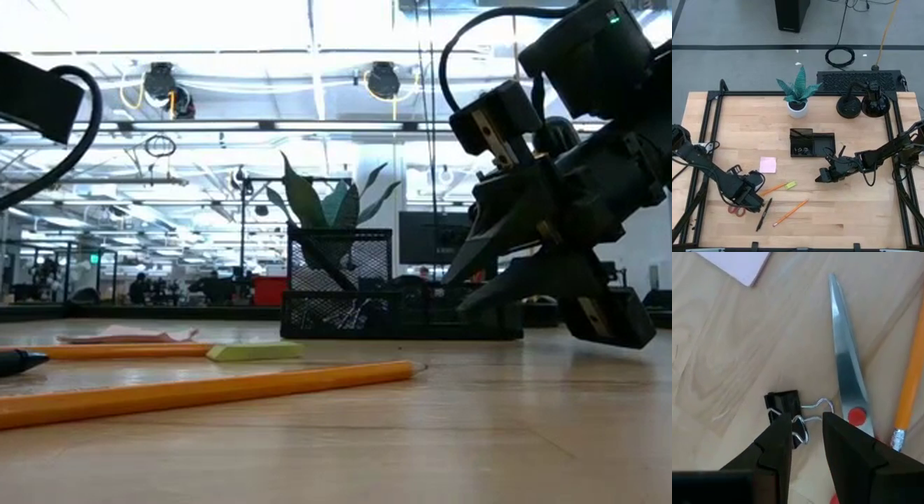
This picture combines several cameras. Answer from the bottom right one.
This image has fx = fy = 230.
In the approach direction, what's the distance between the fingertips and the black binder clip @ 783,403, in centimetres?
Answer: 3 centimetres.
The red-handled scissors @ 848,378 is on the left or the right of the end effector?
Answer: Right.
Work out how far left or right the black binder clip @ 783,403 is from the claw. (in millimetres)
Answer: 10 millimetres to the left.
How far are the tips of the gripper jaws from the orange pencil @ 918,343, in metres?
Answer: 0.07 metres.
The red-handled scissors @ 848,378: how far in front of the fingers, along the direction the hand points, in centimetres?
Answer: 3 centimetres.
